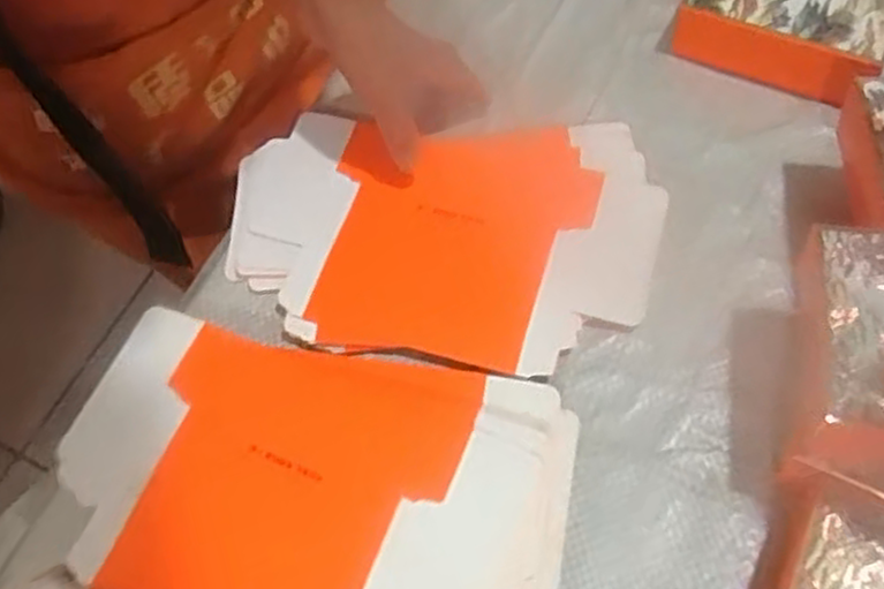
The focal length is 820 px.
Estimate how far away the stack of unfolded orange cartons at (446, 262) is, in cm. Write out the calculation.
Opposite edges: (231, 238), (658, 254)
Physical size ≈ 26.4 cm
Apparent size = √((658 - 231)² + (254 - 238)²) = 427 px
Distance from the camera = focal length × physical size / apparent size = 820 × 26.4 / 427 = 50.7 cm
